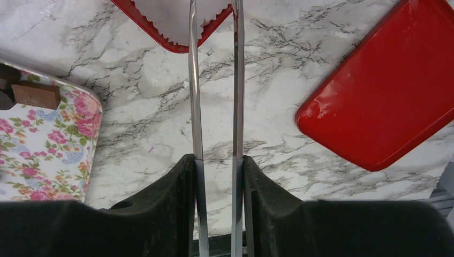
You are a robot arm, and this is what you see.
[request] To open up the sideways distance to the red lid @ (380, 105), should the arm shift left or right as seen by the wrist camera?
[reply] left
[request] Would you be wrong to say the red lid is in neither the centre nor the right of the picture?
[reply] yes
